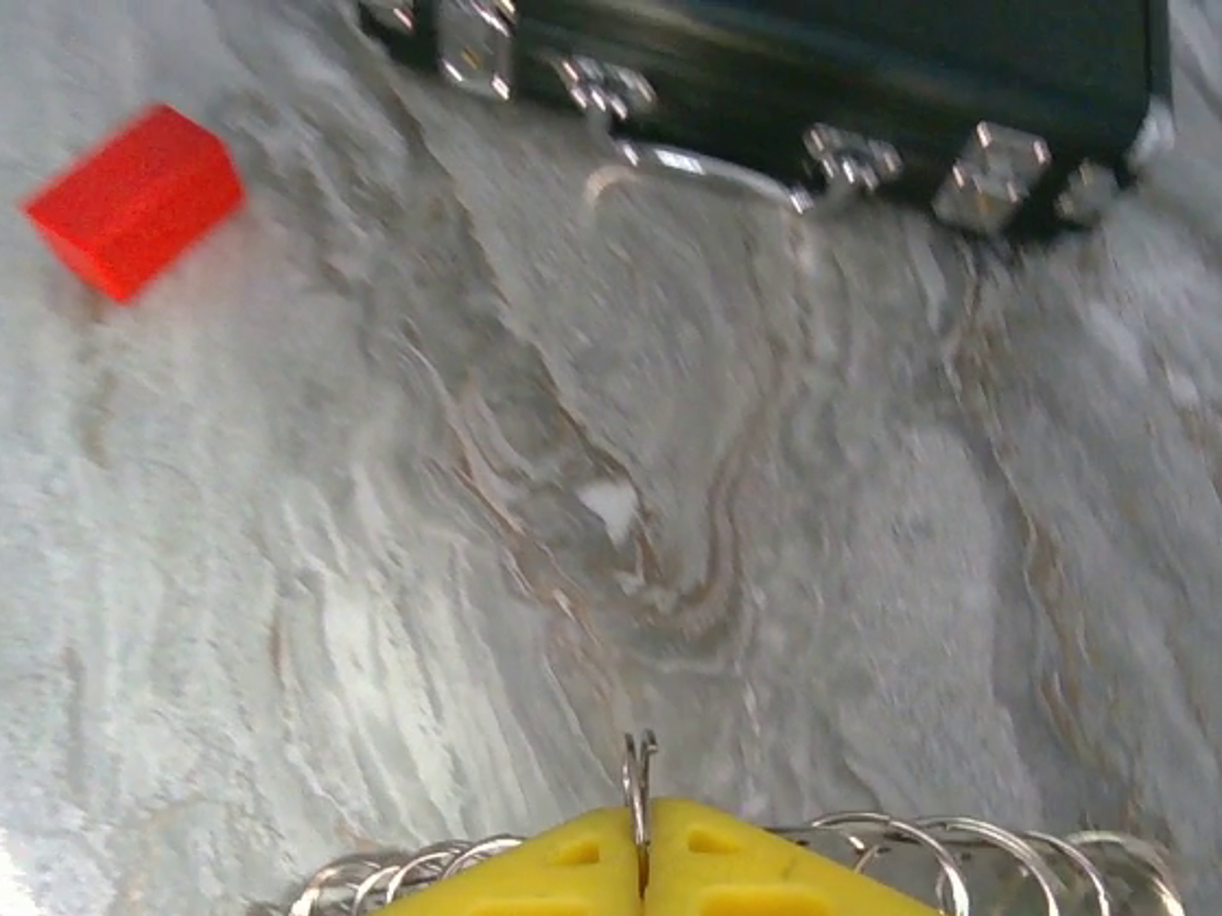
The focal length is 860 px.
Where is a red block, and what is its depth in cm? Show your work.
Location: (136, 202)
Opposite edges: (64, 261), (218, 138)
Size in pixels = √((218 - 64)² + (261 - 138)²) = 197 px
Real size ≈ 6.4 cm
Distance = focal length × real size / size in pixels = 860 × 6.4 / 197 = 27.9 cm
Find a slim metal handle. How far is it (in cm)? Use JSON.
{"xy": [608, 92], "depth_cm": 30.9}
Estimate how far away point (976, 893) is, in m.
0.255
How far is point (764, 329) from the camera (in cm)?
32.0
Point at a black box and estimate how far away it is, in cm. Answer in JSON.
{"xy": [1006, 119], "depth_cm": 29.0}
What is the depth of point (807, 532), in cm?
29.1
